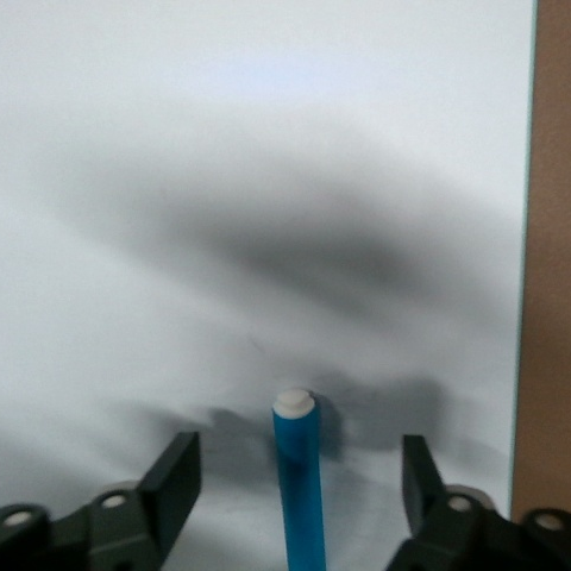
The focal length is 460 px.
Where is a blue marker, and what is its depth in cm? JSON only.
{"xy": [296, 411], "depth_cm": 16.5}
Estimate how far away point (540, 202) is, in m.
0.159
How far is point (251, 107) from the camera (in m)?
0.153
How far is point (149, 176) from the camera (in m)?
0.159
